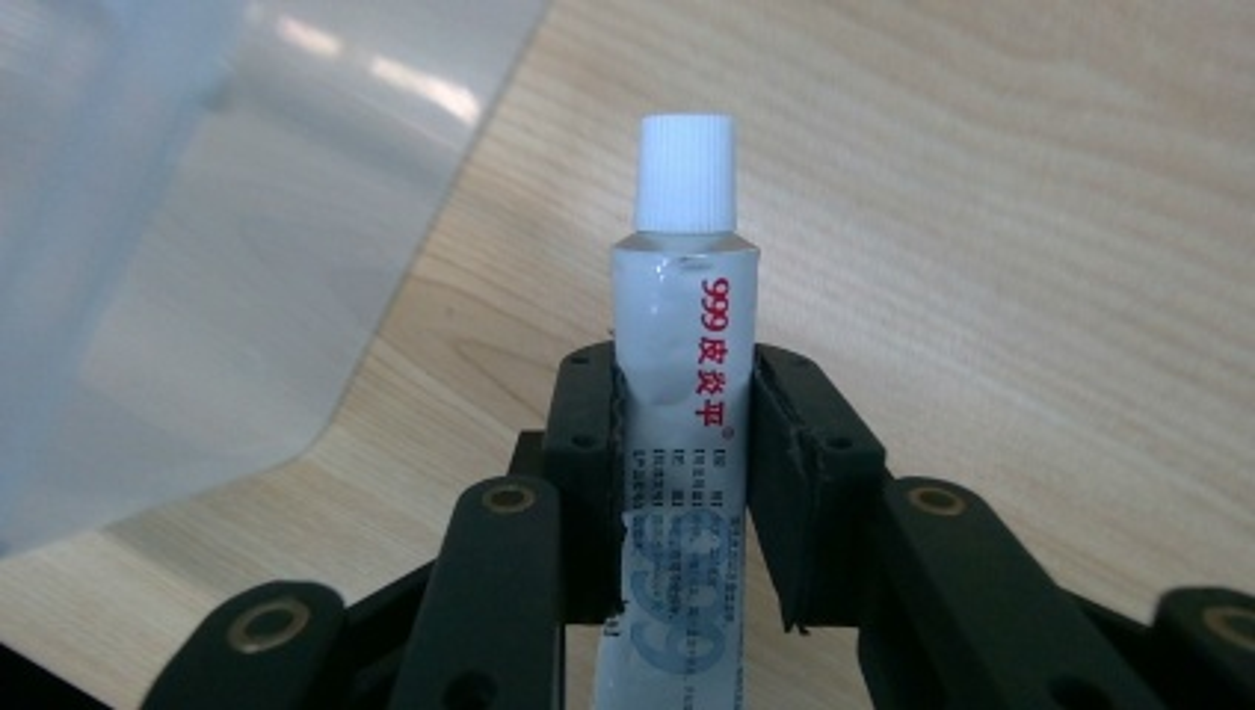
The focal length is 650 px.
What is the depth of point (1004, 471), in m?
0.162
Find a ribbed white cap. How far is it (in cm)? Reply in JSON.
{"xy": [685, 170], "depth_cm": 9.0}
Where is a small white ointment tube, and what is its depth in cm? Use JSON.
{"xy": [682, 368], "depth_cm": 9.0}
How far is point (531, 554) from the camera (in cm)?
6.2
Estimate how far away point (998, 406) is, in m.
0.162
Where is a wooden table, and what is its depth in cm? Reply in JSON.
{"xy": [1037, 223], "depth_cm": 16.0}
